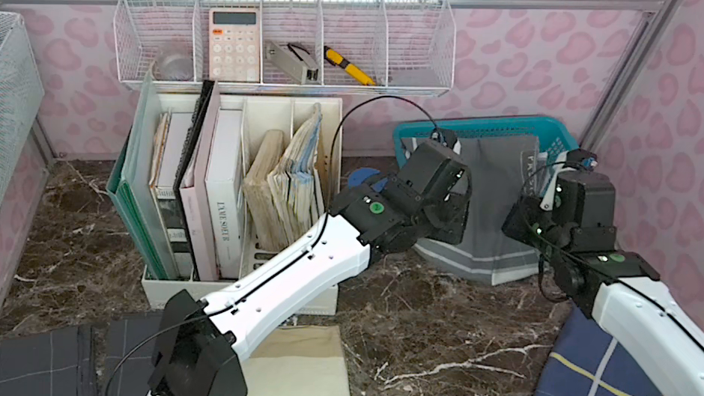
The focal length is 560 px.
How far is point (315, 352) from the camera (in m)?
0.928
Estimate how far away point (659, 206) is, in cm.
104.8
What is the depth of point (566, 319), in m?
0.972
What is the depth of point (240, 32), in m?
0.964
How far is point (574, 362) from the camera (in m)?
0.906
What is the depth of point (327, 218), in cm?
59.9
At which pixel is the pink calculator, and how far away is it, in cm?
(235, 53), 96.6 cm
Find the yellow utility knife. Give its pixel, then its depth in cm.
(353, 70), 99.6 cm
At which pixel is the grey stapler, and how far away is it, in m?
(291, 56), 1.009 m
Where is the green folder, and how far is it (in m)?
(129, 190), 0.771 m
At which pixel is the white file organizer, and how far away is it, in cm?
(242, 175), 93.3 cm
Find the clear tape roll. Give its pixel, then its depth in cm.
(178, 69), 100.0 cm
